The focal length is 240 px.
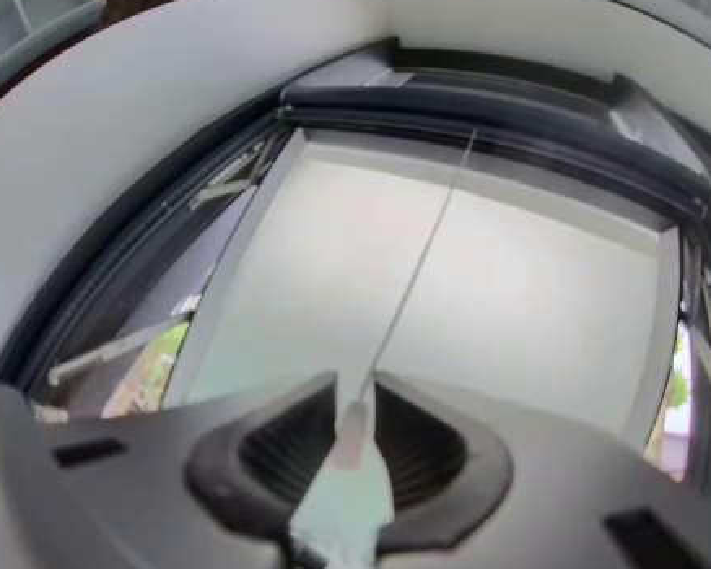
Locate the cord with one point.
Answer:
(417, 269)

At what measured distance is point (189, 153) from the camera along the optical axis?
0.349m

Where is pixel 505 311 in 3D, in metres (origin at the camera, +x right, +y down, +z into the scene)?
(0.228, 0.045, 0.345)

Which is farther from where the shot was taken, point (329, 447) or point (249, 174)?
point (249, 174)

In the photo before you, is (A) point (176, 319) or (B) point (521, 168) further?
(A) point (176, 319)

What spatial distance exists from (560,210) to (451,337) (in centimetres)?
29.2

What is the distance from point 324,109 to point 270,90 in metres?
0.182

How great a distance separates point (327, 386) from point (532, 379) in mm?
357

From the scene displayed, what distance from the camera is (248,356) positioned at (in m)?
0.451

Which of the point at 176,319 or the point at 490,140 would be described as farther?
the point at 176,319

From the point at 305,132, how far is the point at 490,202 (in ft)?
1.415

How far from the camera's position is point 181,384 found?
46.7 cm

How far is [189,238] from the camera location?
16.61 inches

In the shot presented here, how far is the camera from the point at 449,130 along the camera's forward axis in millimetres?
331

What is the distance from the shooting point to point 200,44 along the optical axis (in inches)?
10.94

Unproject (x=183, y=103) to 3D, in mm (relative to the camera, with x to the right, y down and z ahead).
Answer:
(-321, -328, 319)

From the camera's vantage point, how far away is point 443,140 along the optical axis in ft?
1.171

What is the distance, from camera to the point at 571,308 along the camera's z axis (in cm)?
31.3
